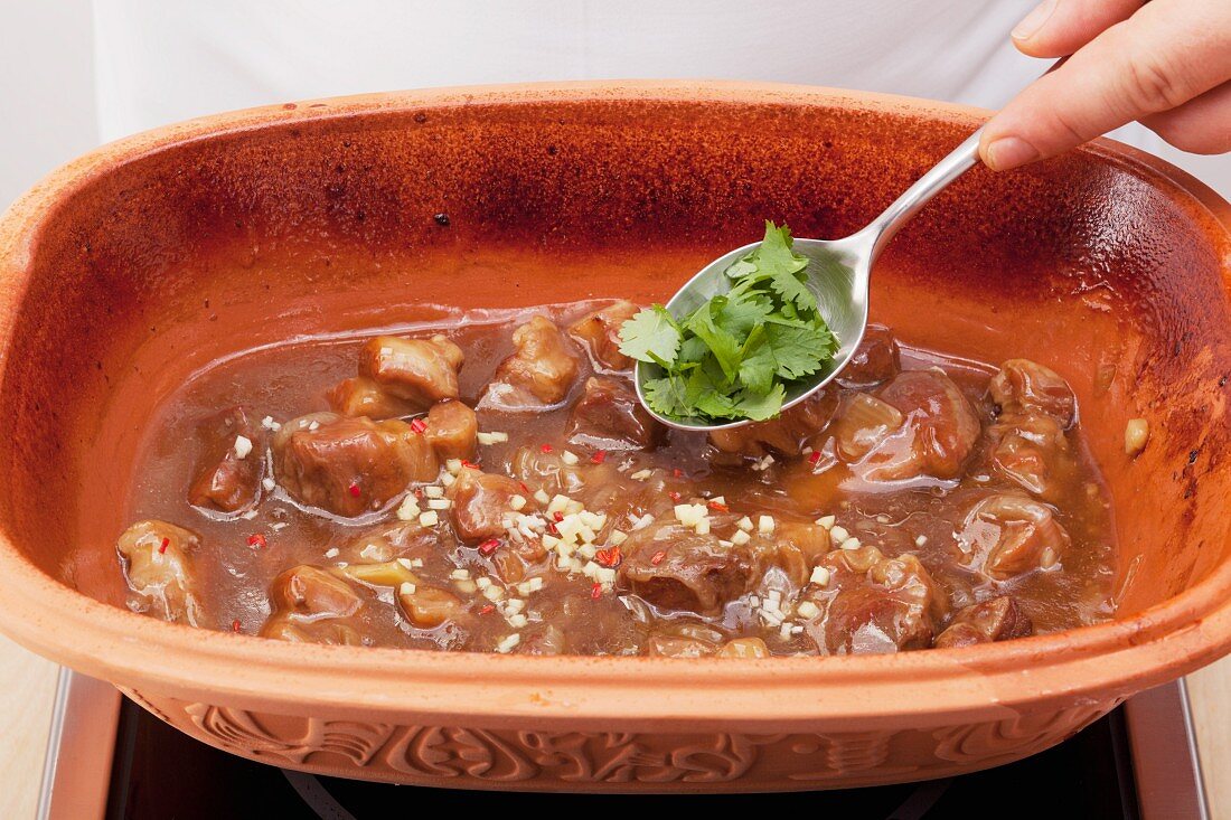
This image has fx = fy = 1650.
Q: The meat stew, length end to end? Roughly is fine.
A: close to 9 inches
